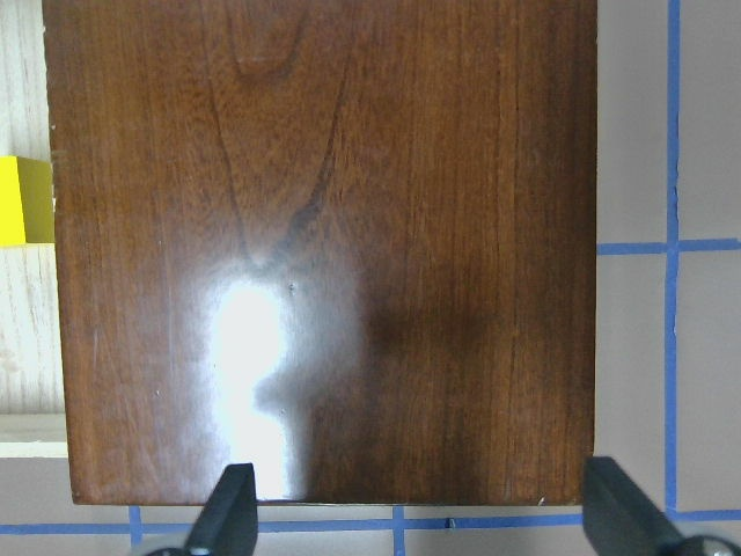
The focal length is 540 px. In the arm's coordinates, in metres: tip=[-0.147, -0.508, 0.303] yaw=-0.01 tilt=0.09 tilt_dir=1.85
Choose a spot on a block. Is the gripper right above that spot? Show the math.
Block: pixel (24, 199)
Spot straight below the gripper: (406, 393)
Error right in the image: about -0.213 m
Error up in the image: about 0.104 m
Image right, in the arm's axes = (cos(yaw), sin(yaw)) = (cos(-0.01), sin(-0.01)) = (1.000, -0.010)
Image up, in the arm's axes = (-sin(yaw), cos(yaw)) = (0.010, 1.000)
Move = error right * image right + error up * image up = -0.213 * (1.000, -0.010) + 0.104 * (0.010, 1.000) = (-0.212, 0.106) m
Target = tip + move = (-0.147, -0.508) + (-0.212, 0.106) = (-0.359, -0.402) m
Length of the move = sqrt((-0.212)^2 + 0.106^2) = 0.237 m
Lined up (within 0.02 m)? 0.237 >= 0.02, so no
